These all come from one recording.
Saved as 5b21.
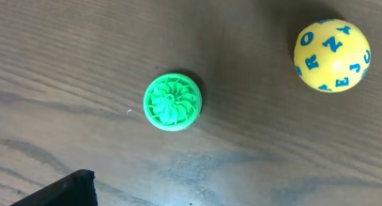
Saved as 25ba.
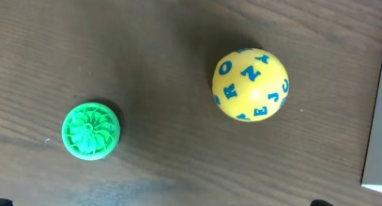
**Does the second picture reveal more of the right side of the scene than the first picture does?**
yes

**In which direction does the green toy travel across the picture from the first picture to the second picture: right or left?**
left

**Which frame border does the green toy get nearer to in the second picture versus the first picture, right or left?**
left

